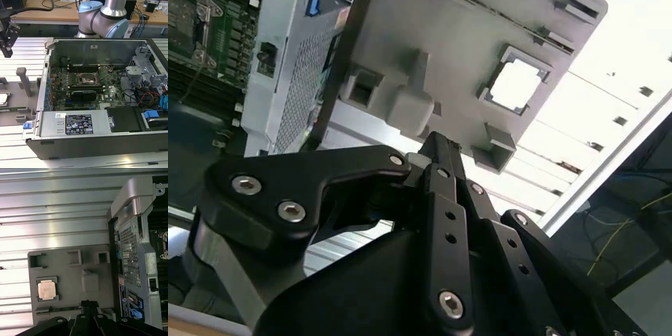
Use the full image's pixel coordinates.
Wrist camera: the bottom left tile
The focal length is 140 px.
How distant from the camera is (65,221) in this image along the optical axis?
0.377 meters

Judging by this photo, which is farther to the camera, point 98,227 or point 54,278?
point 98,227

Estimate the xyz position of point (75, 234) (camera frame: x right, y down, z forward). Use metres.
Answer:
(-0.023, -0.048, 0.376)

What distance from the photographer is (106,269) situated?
370 millimetres

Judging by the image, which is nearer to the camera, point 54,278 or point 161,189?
point 161,189

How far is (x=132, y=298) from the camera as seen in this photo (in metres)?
0.273

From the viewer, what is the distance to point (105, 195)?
384mm

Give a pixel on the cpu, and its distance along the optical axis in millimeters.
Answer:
(46, 290), 345 millimeters

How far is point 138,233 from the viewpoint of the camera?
0.228 meters

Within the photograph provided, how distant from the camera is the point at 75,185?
383mm

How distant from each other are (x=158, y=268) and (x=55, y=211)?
312 millimetres

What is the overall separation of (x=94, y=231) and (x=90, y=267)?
0.319 feet

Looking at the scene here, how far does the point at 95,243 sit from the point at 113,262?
2.72 inches

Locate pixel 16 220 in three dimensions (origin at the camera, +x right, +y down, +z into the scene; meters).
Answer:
(-0.185, -0.086, 0.371)

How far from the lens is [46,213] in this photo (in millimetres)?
376

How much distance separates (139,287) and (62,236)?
0.229m

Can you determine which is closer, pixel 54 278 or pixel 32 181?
pixel 54 278

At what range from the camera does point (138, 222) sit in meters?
0.229
